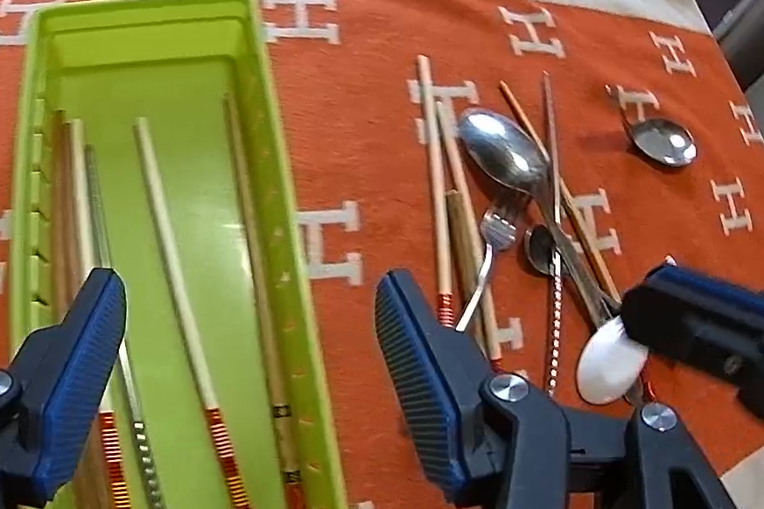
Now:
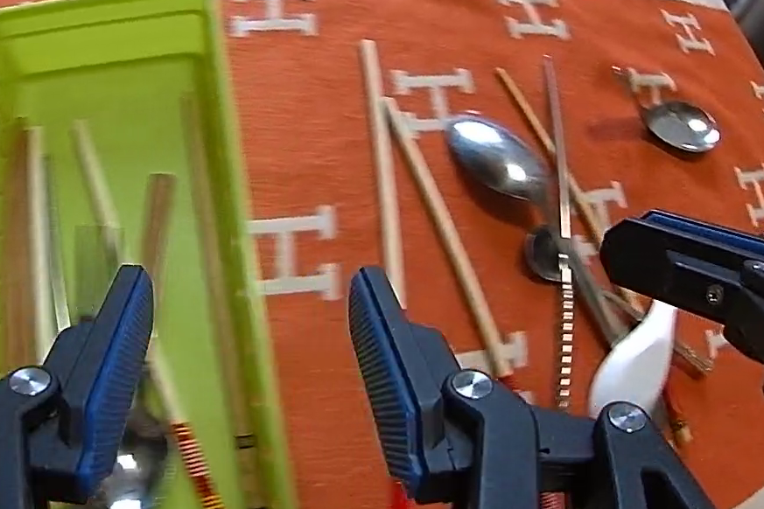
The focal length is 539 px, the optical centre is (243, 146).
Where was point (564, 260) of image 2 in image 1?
[555, 255]
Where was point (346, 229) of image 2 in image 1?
[368, 223]
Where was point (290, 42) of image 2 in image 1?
[316, 49]
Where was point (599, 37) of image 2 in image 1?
[592, 56]
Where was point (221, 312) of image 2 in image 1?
[259, 295]
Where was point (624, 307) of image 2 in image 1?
[605, 297]
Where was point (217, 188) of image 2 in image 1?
[255, 182]
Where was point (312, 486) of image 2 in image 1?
[339, 452]
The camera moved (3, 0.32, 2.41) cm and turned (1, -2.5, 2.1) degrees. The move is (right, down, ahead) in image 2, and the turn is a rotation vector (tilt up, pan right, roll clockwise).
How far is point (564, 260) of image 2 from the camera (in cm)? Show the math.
Same point in image 1: (555, 255)
Lens distortion: too large to triangulate
Depth by eye ≈ 22.6 cm
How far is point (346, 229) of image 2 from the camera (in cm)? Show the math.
Same point in image 1: (368, 223)
Lens distortion: small
Corrected for the turn = (368, 223) rotated by (-1, 2.5, -2.1) degrees = (396, 228)
Disparity in x = 396 − 346 = 50 px
Pixels from centre = 396 − 243 = 153 px
Depth = (focal length × move right − pixels from centre × move ahead) ÷ disparity = (539 × 3 − 153 × 2.41) ÷ 50 = (1617 − 368.73) ÷ 50 = 1248.27 ÷ 50 = 25.0 cm
